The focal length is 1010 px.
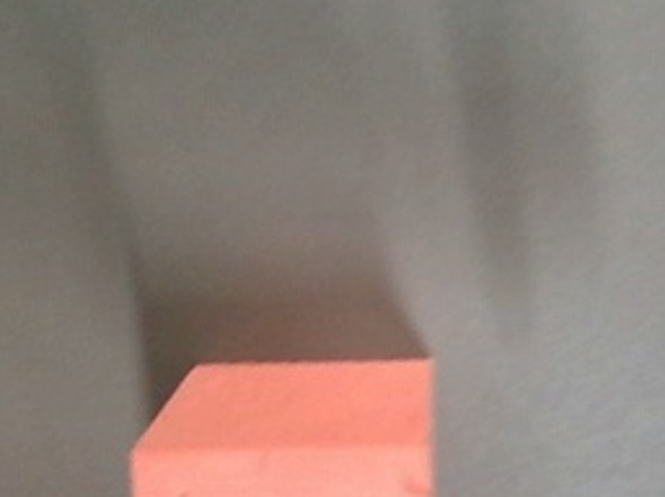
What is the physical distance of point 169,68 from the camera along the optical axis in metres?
0.244

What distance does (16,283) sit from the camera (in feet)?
0.842

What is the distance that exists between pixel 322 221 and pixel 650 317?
0.276ft

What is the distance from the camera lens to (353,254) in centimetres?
24.6

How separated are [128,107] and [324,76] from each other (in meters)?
0.047

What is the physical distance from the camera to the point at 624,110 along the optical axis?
0.234 m

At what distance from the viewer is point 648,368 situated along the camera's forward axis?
0.243 meters

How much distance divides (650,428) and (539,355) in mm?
35

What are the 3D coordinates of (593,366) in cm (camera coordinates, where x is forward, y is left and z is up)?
(24.4, -6.6, -2.9)

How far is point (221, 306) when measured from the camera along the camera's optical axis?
252 millimetres

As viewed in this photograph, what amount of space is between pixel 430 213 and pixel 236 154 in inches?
1.89

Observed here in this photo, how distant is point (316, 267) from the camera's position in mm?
248

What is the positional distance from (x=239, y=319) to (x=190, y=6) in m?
0.074

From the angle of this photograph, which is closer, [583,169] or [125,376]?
[583,169]

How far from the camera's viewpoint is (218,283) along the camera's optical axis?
0.251m

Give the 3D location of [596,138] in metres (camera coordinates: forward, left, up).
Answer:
(0.235, -0.063, 0.026)

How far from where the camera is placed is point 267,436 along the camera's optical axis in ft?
0.643

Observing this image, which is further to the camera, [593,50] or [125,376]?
[125,376]

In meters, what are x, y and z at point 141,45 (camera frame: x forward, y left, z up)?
(0.244, 0.043, 0.046)

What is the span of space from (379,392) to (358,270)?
3.6 cm
